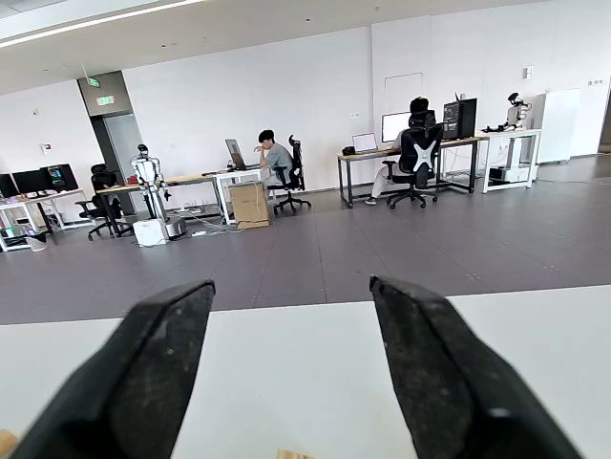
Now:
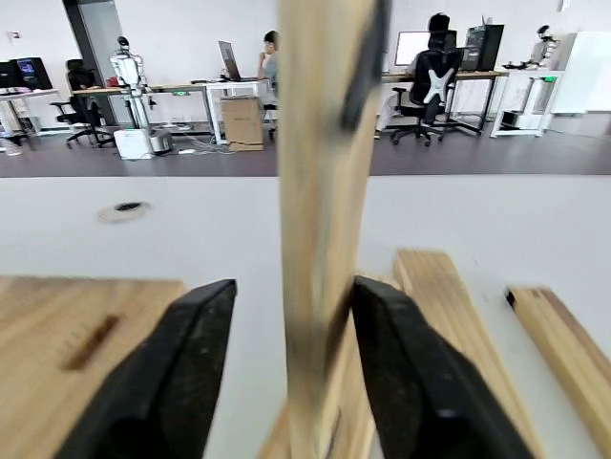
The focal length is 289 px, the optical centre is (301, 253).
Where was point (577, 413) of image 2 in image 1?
out of view
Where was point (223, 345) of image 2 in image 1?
on the gripper
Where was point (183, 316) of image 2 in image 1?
on the gripper
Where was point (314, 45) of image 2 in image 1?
out of view
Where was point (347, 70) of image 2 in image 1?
out of view
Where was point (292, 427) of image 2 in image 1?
out of view
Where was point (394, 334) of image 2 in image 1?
on the gripper
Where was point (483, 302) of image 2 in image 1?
out of view
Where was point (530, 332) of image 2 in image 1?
out of view
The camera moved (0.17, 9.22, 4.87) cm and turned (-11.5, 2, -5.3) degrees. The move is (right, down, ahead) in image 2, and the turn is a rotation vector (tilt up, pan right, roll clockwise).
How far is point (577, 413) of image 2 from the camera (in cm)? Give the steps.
Same point in image 1: out of view, so can't triangulate
Depth ~ 13.5 cm
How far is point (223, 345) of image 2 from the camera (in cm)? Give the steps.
Same point in image 1: it moves with the camera, so can't triangulate
Depth ~ 8.7 cm
